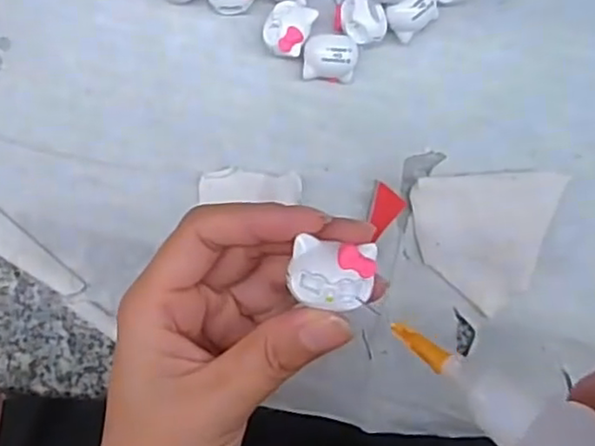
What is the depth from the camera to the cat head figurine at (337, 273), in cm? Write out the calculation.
Opposite edges: (287, 273), (377, 273)
Actual span across the line of sight ≈ 2.7 cm
Apparent span = 377 - 287 = 90 px
Focal length ≈ 640 px
Distance from the camera = focal length · actual span / apparent span = 640 · 2.7 / 90 = 19.2 cm
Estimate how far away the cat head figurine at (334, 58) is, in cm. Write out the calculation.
Opposite edges: (302, 55), (359, 55)
Actual span across the line of sight ≈ 2.7 cm
Apparent span = 359 - 302 = 57 px
Distance from the camera = focal length · actual span / apparent span = 640 · 2.7 / 57 = 30.3 cm
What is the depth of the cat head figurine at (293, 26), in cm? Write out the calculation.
Opposite edges: (301, 1), (275, 55)
Actual span across the line of sight ≈ 2.9 cm
Apparent span = √((301 - 275)² + (55 - 1)²) = 60 px
Distance from the camera = focal length · actual span / apparent span = 640 · 2.9 / 60 = 30.9 cm
